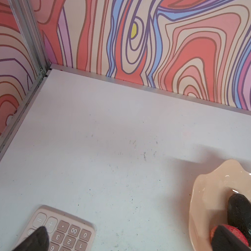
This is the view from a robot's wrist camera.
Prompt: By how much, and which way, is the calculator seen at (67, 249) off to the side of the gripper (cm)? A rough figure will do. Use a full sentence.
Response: For the fingers to line up with the calculator seen at (67, 249), the hand should shift 10cm left.

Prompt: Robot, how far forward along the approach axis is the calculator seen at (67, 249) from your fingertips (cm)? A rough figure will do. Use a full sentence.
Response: Along the tool axis, the calculator seen at (67, 249) sits beyond the tool tip by 12cm.

